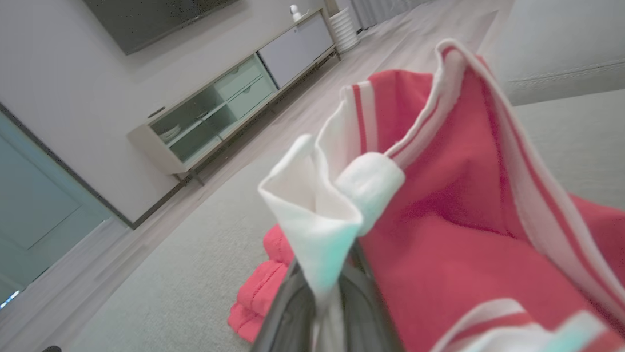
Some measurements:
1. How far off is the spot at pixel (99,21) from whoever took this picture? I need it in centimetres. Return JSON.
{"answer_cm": 180}
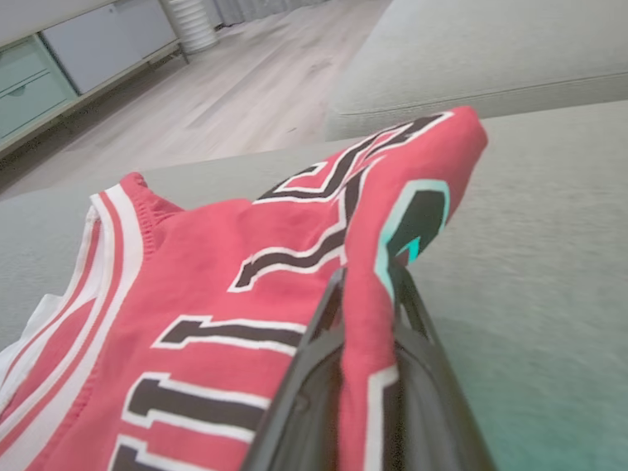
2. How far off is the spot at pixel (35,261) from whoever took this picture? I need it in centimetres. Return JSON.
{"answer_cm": 33}
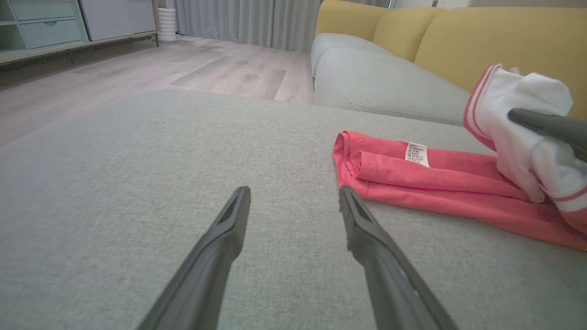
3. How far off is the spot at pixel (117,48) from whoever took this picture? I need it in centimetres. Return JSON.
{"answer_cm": 217}
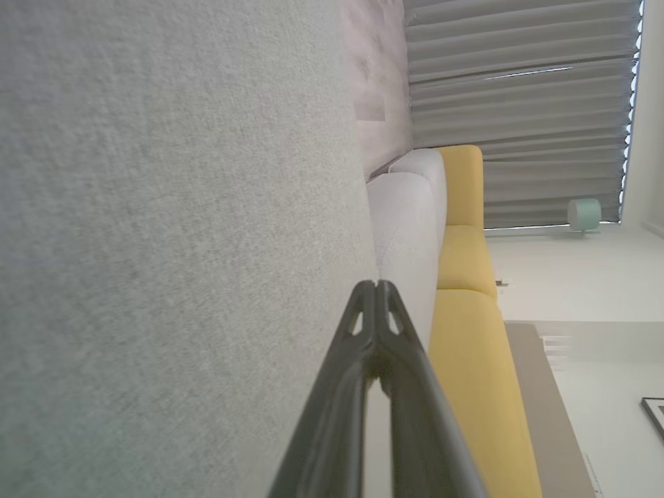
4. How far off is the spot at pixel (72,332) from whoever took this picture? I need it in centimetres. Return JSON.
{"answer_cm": 11}
